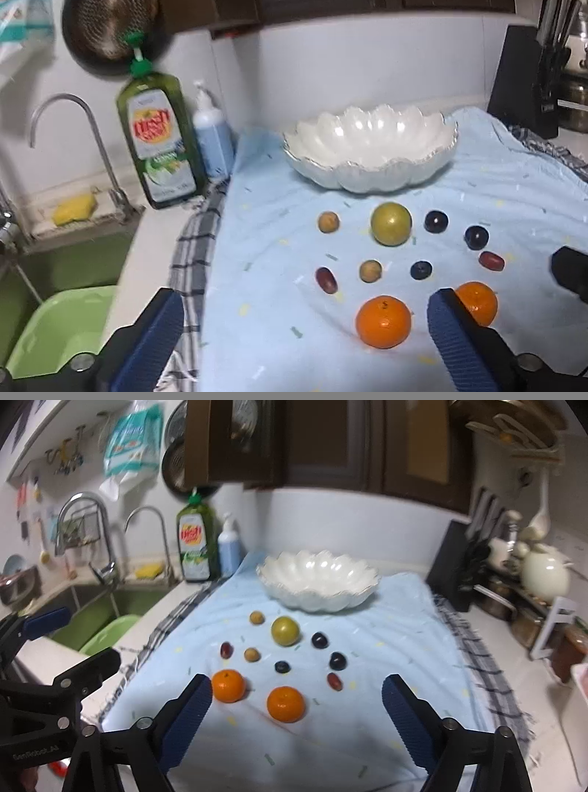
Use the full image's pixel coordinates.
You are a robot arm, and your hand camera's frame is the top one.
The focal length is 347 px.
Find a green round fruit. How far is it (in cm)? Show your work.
Location: (391, 223)
Edge pixels: (391, 201), (391, 246)
Span in the image = 246 - 201 = 45 px
Actual span: about 5.2 cm
Distance = focal length * actual span / span in the image = 347 * 5.2 / 45 = 40.1 cm
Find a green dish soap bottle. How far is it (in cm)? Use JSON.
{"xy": [159, 142], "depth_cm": 51.4}
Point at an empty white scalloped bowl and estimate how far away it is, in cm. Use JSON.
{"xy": [369, 148], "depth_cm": 64.2}
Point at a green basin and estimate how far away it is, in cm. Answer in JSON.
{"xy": [62, 339], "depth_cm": 53.9}
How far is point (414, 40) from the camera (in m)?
0.64
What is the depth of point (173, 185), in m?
0.55
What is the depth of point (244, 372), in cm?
27.0
